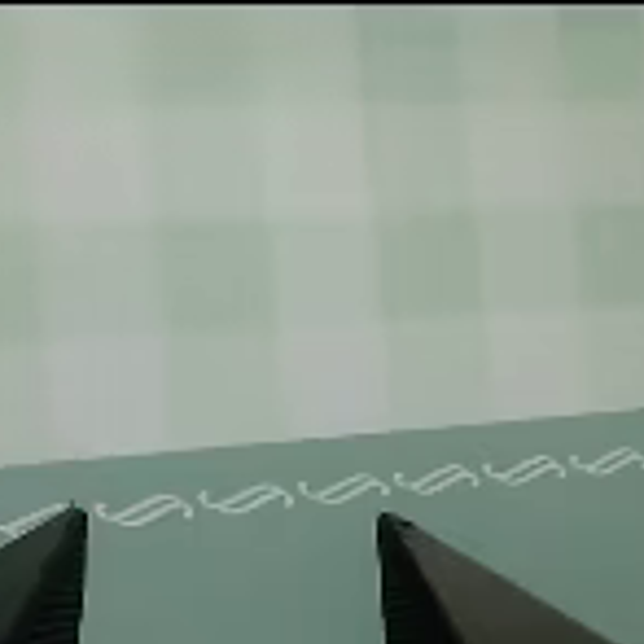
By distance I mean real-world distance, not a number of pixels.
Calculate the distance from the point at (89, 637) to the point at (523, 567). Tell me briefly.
Roughly 15.4 cm.

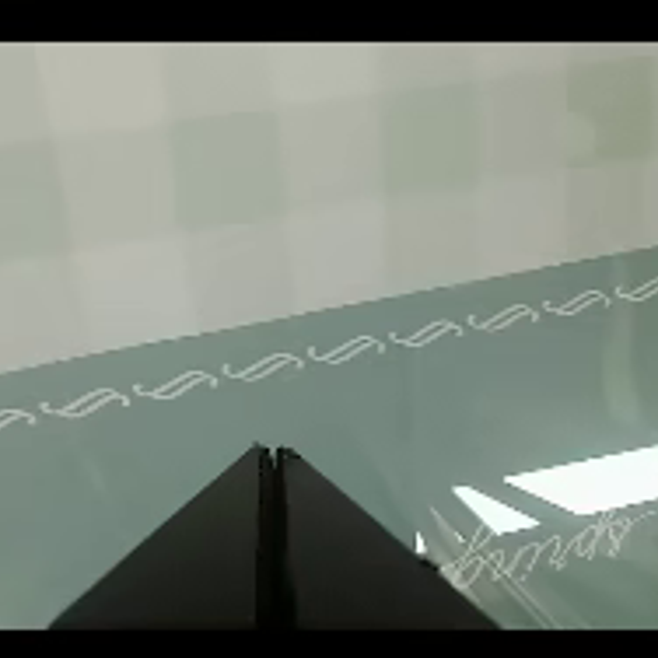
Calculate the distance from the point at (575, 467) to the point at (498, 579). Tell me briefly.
Roughly 6.4 cm.

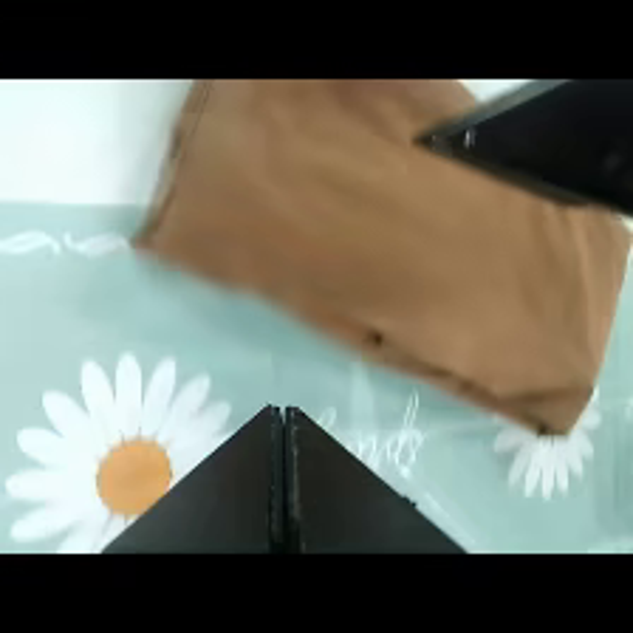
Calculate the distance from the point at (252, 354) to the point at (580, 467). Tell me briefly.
Roughly 29.4 cm.

